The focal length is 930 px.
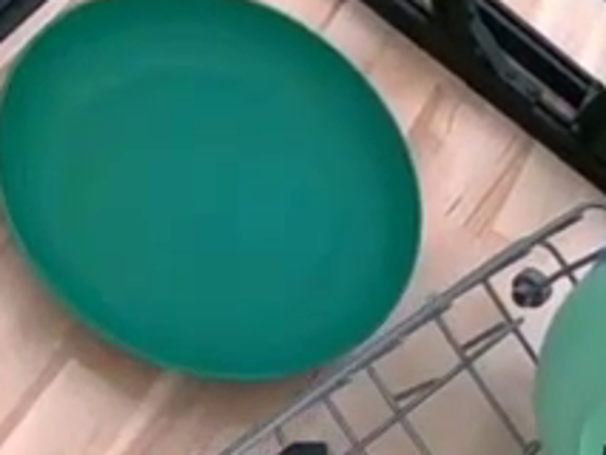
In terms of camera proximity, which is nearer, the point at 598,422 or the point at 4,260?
the point at 598,422

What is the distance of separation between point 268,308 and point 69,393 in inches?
4.77

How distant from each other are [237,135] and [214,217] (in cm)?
5.9

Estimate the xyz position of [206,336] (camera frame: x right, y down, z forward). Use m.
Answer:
(-0.053, 0.062, 0.517)

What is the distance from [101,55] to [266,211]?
0.131 m

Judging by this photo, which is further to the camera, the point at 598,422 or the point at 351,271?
the point at 351,271

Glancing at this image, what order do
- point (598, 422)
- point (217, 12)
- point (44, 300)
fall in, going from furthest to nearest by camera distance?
point (217, 12), point (44, 300), point (598, 422)

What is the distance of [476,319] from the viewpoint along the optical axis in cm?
60.1

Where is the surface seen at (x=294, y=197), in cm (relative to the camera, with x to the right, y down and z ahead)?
(-0.4, -1.7, 57.8)

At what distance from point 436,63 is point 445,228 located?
5.36 inches

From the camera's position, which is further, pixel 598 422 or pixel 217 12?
pixel 217 12

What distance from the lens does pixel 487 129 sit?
678 millimetres

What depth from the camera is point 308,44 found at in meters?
0.605

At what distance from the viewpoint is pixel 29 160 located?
521mm

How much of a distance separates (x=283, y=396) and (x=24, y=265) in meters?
0.158

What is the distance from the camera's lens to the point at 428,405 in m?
0.559

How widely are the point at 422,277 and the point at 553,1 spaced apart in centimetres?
30.3

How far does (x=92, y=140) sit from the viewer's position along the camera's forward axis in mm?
545

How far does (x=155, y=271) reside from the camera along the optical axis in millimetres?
527

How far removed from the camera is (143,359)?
507 millimetres

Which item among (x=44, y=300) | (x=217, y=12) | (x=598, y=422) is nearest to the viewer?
(x=598, y=422)

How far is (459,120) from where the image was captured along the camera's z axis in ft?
2.203

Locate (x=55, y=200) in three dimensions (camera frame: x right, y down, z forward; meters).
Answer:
(-0.134, -0.013, 0.523)
